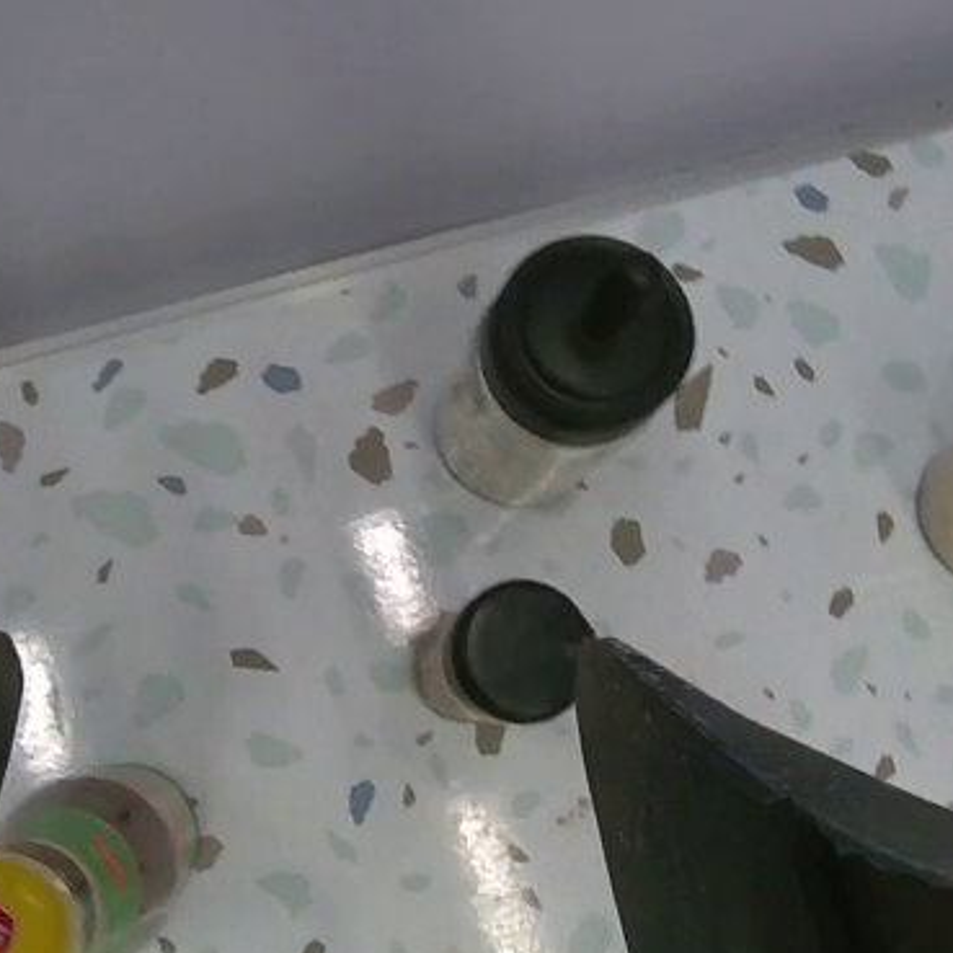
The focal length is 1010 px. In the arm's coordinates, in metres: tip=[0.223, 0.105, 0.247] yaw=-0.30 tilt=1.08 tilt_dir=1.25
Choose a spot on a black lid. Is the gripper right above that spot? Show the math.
Black lid: pixel (587, 329)
Where the gripper would land: (284, 713)
Offset right in the picture ≈ 0.086 m
Offset up in the picture ≈ 0.107 m
Picture right, in the arm's axes = (cos(yaw), sin(yaw)) = (cos(-0.30), sin(-0.30)) = (0.955, -0.296)
Picture up, in the arm's axes = (-sin(yaw), cos(yaw)) = (0.296, 0.955)
Move = offset right · picture right + offset up · picture up = 0.086 · (0.955, -0.296) + 0.107 · (0.296, 0.955) = (0.114, 0.077) m
New position = tip + move = (0.223, 0.105) + (0.114, 0.077) = (0.337, 0.182) m
Length of the move = √(0.114² + 0.077²) = 0.138 m
Lined up (within 0.02 m)? 0.138 ≥ 0.02, so no
